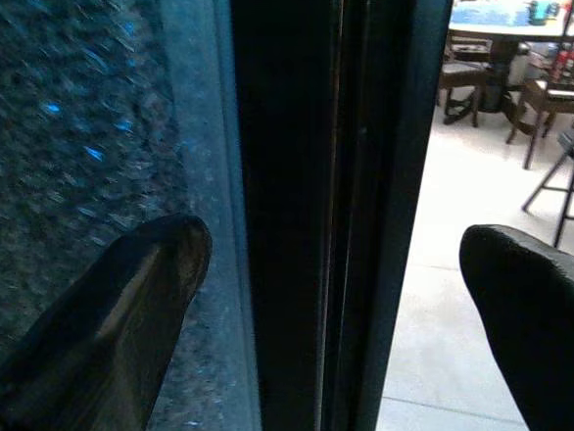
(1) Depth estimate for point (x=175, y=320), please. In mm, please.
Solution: Around 82 millimeters
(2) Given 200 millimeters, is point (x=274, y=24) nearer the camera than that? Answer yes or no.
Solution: Yes
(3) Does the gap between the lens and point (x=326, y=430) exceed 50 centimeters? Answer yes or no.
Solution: No
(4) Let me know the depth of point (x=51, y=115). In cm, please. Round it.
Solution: Around 10 centimeters
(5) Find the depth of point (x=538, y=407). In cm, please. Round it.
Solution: Around 7 centimeters
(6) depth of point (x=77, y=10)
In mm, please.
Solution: Around 86 millimeters
